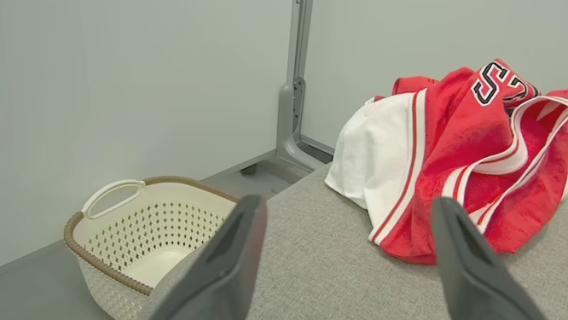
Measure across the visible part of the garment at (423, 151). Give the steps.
Physical span ≈ 19.6 cm
Opposite edges: (343, 128), (563, 193)
Span in the image = sqrt((563 - 343)^2 + (193 - 128)^2) = 229 px
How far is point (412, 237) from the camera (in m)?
0.303
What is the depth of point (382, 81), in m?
0.970
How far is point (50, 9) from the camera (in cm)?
53.0
